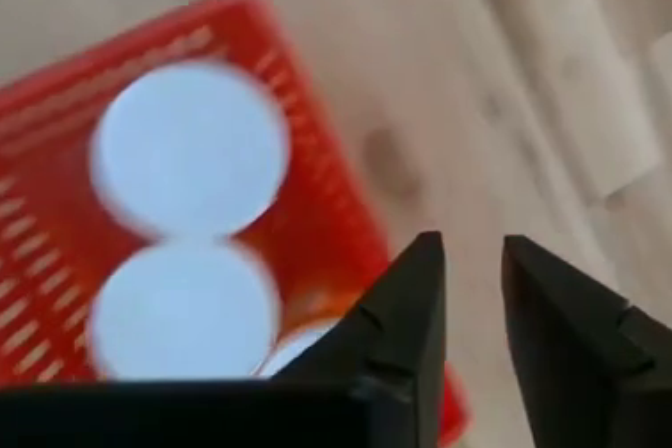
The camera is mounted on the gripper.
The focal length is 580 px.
Expressed in the hand's own frame, the displacement to the white cap at pixel (192,136) is 6.8 centimetres left, 1.0 centimetres up and 4.0 centimetres forward.
The sideways correction needed to align the end effector with the basket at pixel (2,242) is 13.9 centimetres left.
The axial distance from the jaws to the basket is 5.7 centimetres.
